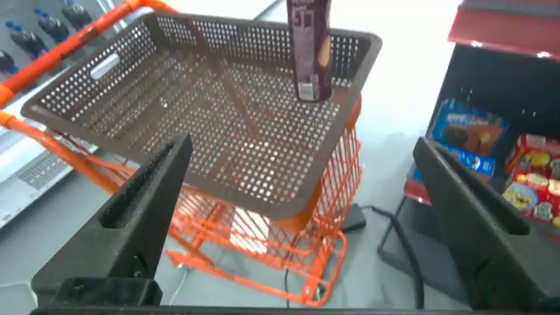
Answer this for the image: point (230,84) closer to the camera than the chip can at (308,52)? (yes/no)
No.
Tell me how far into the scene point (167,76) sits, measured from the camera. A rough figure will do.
Approx. 61 cm.
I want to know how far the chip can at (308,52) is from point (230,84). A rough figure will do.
Approx. 21 cm.
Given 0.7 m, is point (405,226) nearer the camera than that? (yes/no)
No.
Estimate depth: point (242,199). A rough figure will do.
Approx. 36 cm.
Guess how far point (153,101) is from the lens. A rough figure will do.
Approx. 57 cm.
